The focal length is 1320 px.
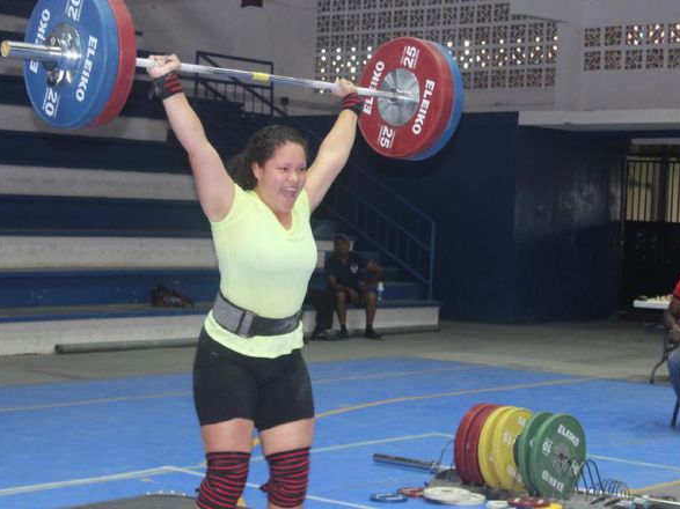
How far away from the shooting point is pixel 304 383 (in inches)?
153

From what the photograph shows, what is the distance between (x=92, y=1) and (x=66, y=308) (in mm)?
7352

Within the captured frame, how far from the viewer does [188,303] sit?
12.5 metres

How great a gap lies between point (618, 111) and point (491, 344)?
2891mm

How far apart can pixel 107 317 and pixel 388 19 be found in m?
5.88

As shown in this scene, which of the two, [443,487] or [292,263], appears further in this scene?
[443,487]

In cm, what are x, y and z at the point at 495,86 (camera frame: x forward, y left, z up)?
(1516, -178, 193)

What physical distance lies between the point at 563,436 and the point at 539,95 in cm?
938

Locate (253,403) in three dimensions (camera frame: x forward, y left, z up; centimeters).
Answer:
(378, 25, -42)

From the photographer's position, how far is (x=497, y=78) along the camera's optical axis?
49.6 ft

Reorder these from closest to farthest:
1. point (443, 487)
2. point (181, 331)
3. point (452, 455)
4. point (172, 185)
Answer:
point (443, 487), point (452, 455), point (181, 331), point (172, 185)

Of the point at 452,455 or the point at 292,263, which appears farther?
the point at 452,455

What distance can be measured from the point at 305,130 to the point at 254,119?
70cm

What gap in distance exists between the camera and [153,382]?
9.68 meters

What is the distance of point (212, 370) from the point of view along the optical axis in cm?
375

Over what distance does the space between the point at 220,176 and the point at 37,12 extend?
1934mm

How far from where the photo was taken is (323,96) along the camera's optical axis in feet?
54.7

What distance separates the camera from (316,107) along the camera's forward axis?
1680 cm

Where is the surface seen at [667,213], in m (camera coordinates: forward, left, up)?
(16.86, -4.17, 0.52)

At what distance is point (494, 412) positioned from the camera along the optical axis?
20.0 ft

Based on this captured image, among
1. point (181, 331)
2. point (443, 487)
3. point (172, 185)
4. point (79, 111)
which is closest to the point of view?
point (79, 111)

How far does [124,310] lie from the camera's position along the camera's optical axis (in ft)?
39.3

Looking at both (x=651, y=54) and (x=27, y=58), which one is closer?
(x=27, y=58)
